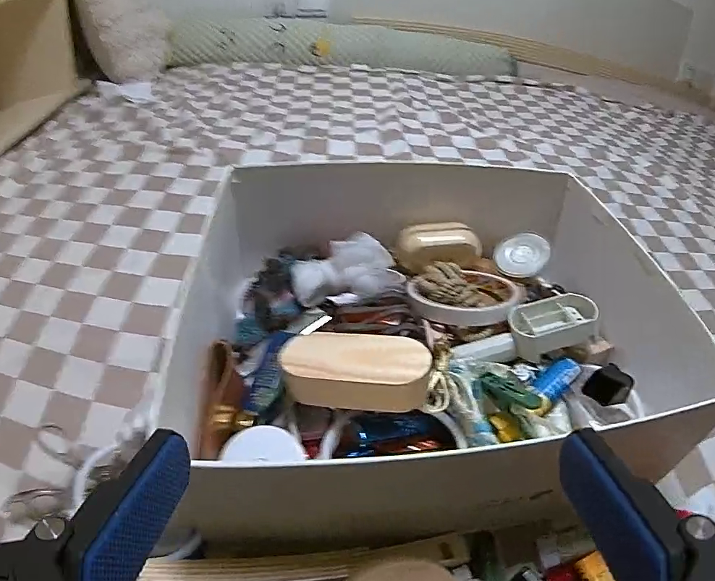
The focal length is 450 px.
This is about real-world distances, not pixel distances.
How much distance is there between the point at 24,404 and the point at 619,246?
1.557 ft

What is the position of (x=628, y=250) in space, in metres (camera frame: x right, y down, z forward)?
(0.205, -0.032, 0.291)

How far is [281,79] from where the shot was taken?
2.867 feet

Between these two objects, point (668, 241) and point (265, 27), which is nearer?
point (668, 241)

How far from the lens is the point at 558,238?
39.6 centimetres

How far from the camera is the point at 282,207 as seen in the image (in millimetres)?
366

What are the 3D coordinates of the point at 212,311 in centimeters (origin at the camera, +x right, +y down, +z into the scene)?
(-9.3, 1.3, 27.3)

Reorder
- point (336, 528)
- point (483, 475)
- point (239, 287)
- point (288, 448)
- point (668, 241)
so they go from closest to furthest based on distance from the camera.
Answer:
point (483, 475)
point (336, 528)
point (288, 448)
point (239, 287)
point (668, 241)

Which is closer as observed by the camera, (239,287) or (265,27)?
(239,287)

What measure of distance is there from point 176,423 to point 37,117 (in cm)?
81.6

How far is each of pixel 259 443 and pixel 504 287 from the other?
0.22 metres

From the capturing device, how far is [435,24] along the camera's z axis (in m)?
1.04

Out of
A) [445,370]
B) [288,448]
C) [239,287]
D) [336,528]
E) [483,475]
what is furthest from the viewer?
[239,287]

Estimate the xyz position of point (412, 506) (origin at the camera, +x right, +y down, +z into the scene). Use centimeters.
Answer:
(2.5, 9.9, 18.6)

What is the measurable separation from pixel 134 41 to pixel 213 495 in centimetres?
94.2

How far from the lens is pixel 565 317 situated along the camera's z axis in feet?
0.95

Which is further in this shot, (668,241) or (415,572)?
(668,241)

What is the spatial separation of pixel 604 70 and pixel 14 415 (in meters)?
1.55

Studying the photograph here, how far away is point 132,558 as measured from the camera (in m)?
0.07

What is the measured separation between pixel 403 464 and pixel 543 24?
4.299ft

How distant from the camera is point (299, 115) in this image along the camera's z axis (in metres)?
0.72

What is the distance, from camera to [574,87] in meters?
0.98

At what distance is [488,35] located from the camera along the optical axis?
1.06 m
